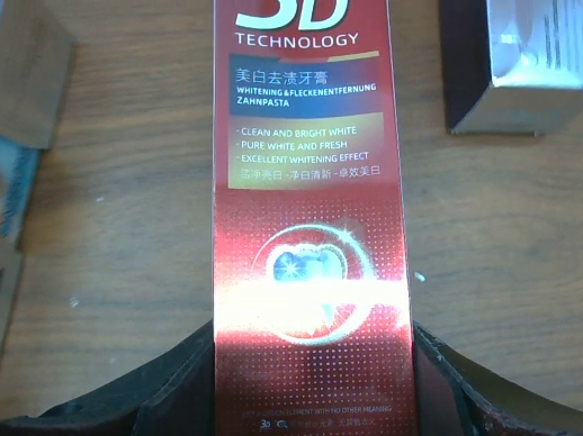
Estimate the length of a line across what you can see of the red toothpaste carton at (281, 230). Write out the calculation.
Physical size: about 5.4 cm
Opposite edges: (214, 232), (403, 229)
Apparent size = sqrt((403 - 214)^2 + (232 - 229)^2) = 189 px
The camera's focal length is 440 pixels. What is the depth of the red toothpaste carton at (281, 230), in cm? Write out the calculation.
Depth = focal length * physical size / apparent size = 440 * 5.4 / 189 = 12.6 cm
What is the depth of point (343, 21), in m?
0.139
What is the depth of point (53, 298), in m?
0.192
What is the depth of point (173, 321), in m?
0.191
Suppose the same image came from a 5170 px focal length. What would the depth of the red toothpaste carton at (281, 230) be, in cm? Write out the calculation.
Depth = focal length * physical size / apparent size = 5170 * 5.4 / 189 = 147.7 cm
